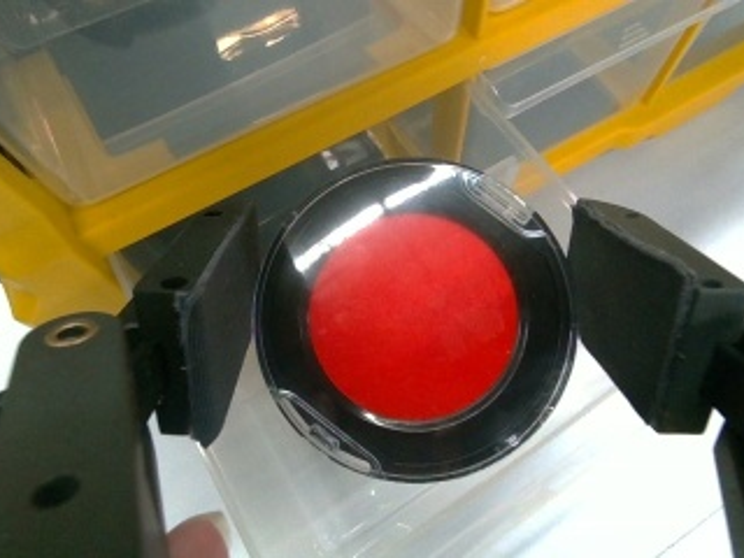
**If you measured straight from the yellow drawer organizer @ 43,235 to the red disc @ 412,305 with a ruler, what would you get? A rough figure will do.**
3 inches

